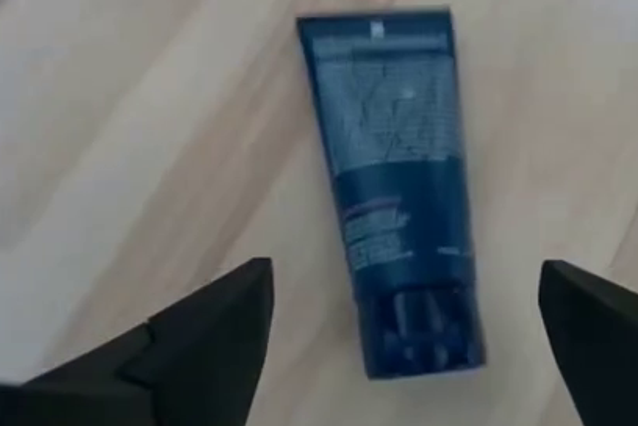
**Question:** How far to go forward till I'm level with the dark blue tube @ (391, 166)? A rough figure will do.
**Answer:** The dark blue tube @ (391, 166) is 0.03 m ahead.

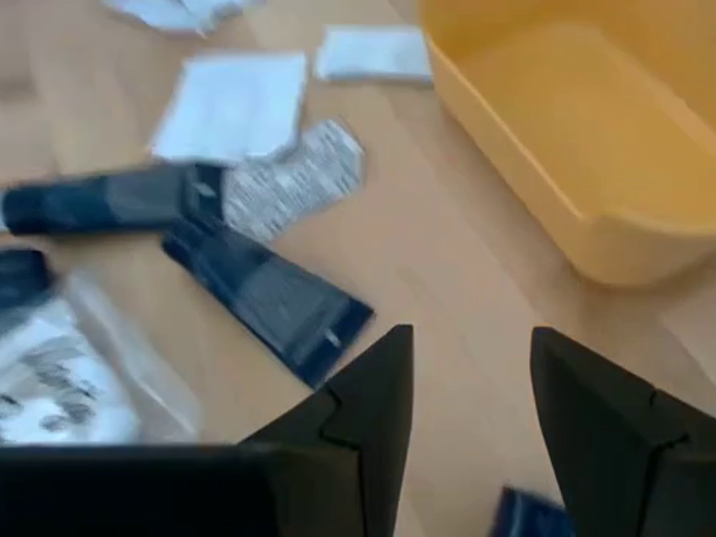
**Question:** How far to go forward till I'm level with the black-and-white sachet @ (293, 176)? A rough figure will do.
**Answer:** The black-and-white sachet @ (293, 176) is 0.18 m ahead.

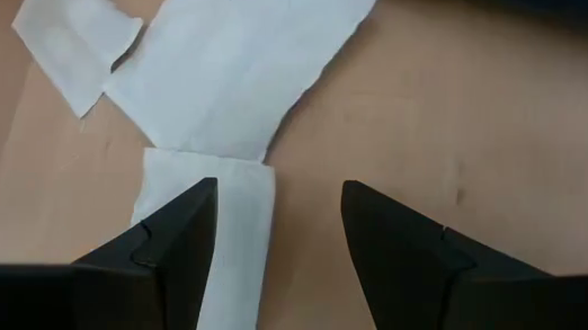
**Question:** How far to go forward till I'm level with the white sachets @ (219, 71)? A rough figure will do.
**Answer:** The white sachets @ (219, 71) is 0.05 m ahead.

